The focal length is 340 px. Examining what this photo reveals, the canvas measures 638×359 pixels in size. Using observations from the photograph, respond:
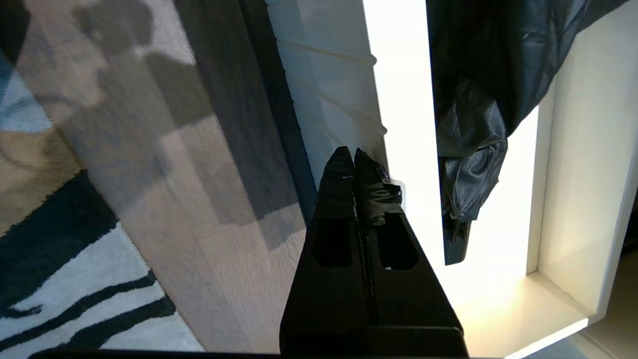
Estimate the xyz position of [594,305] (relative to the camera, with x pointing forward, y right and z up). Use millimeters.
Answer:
(304, 251, -114)

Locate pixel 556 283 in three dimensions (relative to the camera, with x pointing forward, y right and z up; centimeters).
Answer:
(33.9, 24.1, -10.5)

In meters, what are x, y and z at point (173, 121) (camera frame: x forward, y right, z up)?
(0.466, -0.201, 0.080)

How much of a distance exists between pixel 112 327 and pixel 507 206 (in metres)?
0.608

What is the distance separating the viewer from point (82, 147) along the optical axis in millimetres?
442

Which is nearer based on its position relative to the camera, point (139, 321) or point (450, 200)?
point (450, 200)

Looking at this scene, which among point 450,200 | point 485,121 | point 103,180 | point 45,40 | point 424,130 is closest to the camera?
point 424,130

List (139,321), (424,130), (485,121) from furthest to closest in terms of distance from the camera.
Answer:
(139,321), (485,121), (424,130)

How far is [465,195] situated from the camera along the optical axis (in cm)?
20.5

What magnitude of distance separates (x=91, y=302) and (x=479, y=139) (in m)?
0.602

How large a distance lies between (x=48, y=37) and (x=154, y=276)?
35.9 centimetres

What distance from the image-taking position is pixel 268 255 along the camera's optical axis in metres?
0.600

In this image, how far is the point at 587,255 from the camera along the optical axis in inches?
11.47

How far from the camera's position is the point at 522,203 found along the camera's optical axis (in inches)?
12.05

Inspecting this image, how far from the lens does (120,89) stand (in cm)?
43.2

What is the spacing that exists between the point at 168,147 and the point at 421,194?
43.8cm

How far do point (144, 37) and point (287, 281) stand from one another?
1.494 ft

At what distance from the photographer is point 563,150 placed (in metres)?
0.275

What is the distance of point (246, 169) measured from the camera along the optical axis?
0.526m

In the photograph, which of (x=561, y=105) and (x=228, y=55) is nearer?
(x=561, y=105)

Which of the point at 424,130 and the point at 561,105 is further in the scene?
the point at 561,105

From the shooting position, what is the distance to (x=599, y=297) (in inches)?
11.69

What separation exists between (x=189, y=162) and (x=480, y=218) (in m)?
0.390
